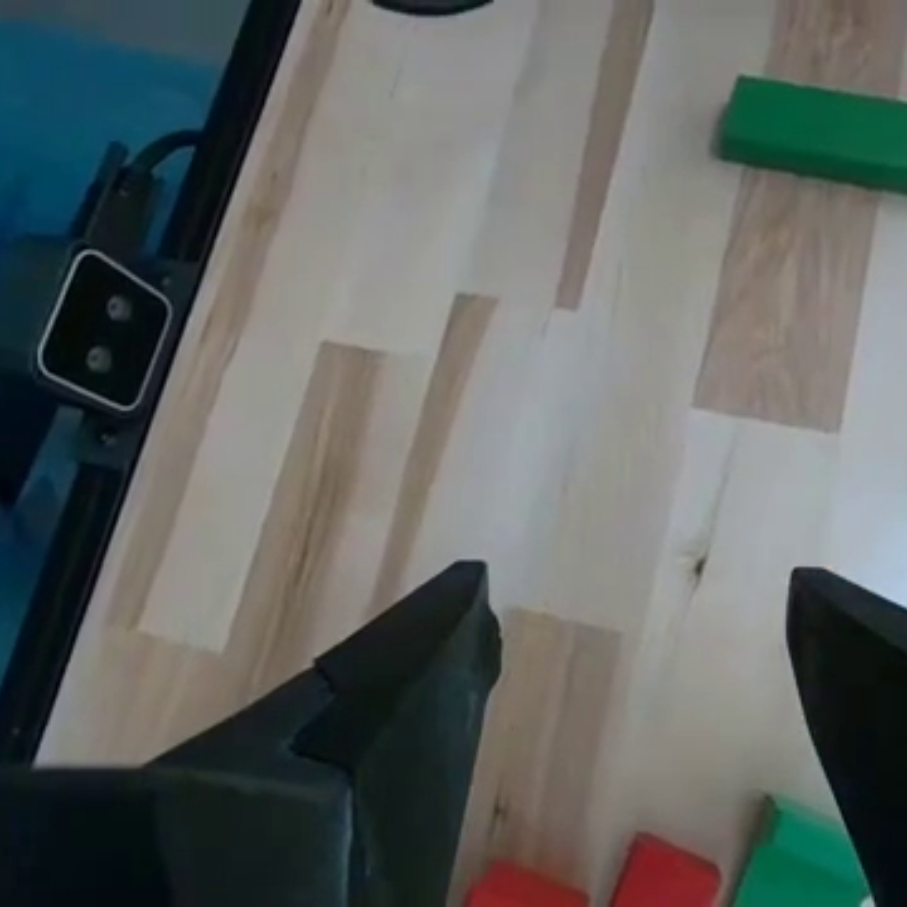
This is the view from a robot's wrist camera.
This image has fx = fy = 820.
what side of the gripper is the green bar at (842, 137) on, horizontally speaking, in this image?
Right.

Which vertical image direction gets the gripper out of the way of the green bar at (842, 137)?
Down.

